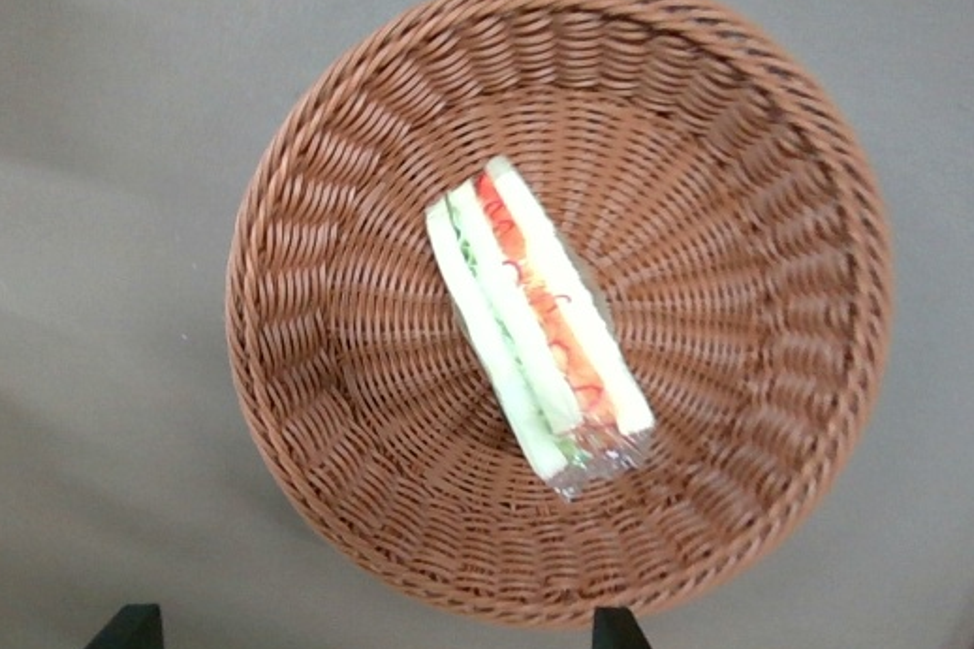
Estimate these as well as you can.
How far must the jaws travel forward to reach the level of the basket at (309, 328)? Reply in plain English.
I'd say 8.5 in.
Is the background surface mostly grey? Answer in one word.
Yes
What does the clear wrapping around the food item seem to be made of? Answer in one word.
Plastic
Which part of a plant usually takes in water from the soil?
The roots usually take in water from the soil.
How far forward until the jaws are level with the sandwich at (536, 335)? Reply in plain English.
5.0 in along the approach axis.
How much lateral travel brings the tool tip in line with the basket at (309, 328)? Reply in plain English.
Roughly 2.0 in to the left for the basket at (309, 328).
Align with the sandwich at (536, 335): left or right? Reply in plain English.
Confirmed: right.
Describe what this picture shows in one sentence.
A plastic-wrapped sandwich with red and green fillings lies in a round brown woven basket on a grey surface, with two dark gripper tips at the bottom edge.
